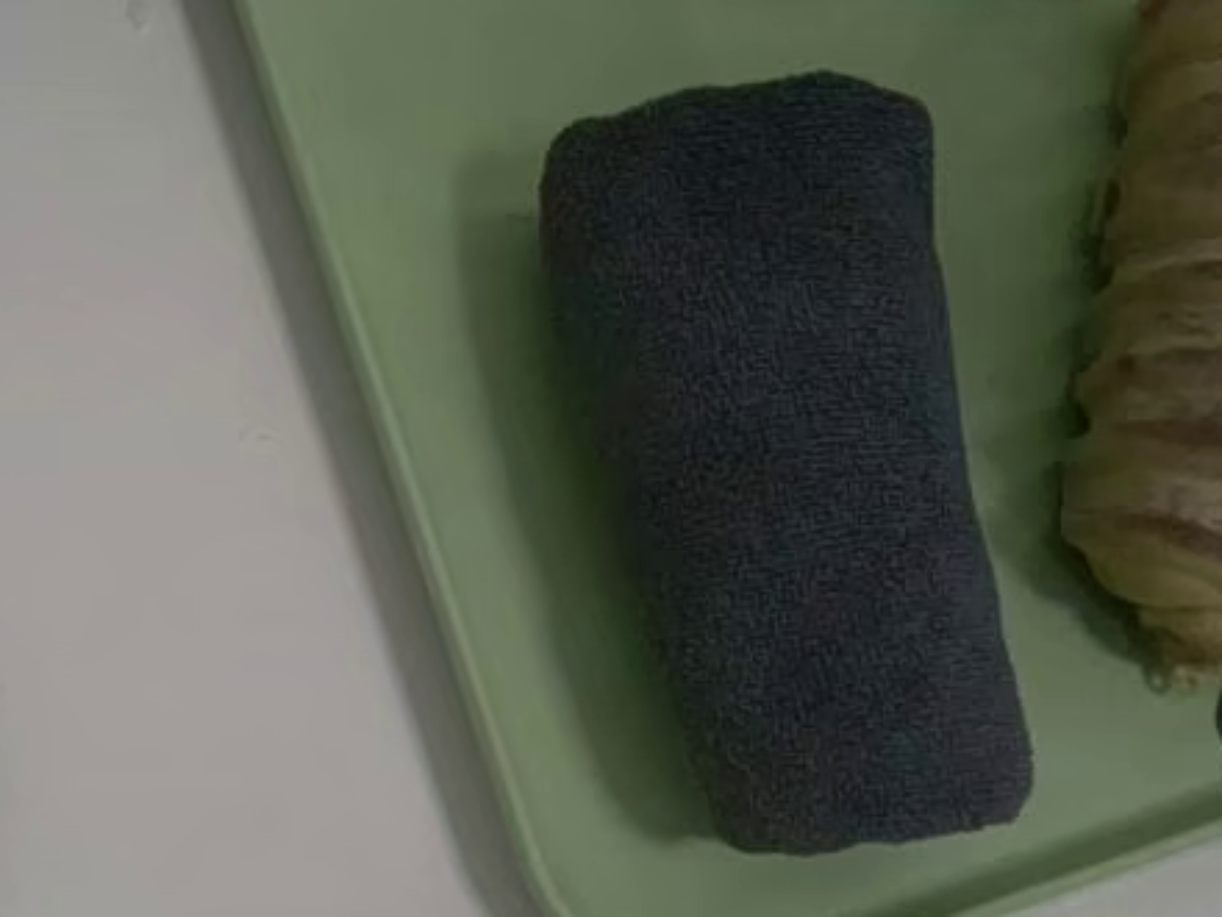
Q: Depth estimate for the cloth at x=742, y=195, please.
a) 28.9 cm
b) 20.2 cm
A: a
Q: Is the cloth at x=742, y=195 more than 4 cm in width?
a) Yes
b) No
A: a
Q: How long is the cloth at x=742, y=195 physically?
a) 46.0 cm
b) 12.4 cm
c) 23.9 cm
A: b
